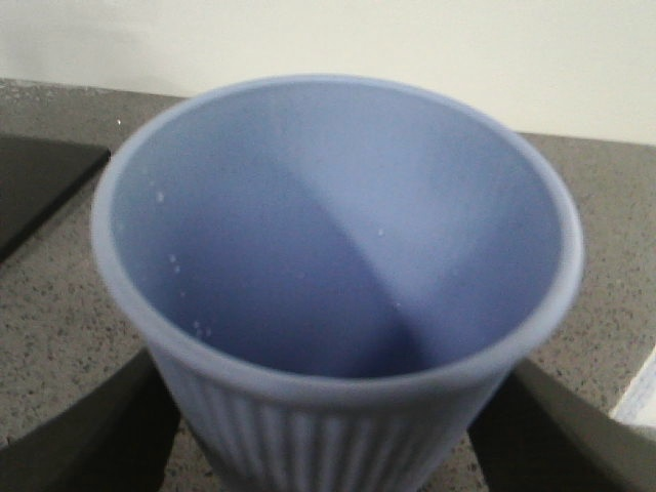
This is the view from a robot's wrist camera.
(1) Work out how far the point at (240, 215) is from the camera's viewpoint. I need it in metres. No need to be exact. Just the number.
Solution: 0.14
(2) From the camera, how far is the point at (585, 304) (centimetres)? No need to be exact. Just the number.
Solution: 25
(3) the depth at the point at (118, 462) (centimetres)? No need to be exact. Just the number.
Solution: 8
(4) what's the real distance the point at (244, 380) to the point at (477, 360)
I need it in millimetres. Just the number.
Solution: 32
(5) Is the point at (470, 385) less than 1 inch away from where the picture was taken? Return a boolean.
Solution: false
